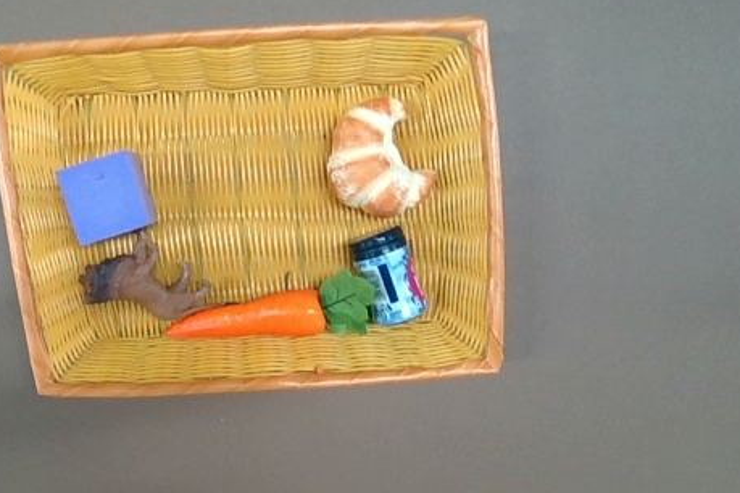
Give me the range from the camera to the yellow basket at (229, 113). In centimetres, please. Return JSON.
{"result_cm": 54.4}
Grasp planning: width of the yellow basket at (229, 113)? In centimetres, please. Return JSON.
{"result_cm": 39.8}
